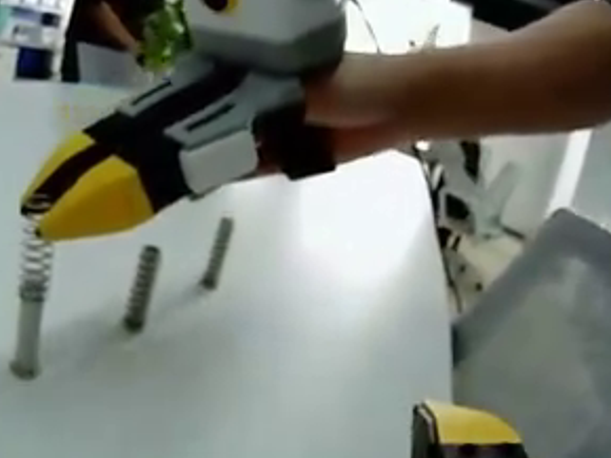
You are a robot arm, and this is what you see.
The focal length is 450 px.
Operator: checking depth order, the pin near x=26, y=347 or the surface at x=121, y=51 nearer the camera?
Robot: That's the pin near x=26, y=347.
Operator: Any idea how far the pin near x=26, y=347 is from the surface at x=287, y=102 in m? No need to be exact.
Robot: Roughly 0.17 metres in a straight line.
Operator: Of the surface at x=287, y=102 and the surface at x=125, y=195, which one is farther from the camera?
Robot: Farther: the surface at x=287, y=102
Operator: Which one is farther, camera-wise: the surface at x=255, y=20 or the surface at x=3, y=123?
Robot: That would be the surface at x=3, y=123.
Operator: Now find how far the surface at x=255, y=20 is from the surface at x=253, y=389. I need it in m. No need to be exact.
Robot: It comes to 0.21 metres.
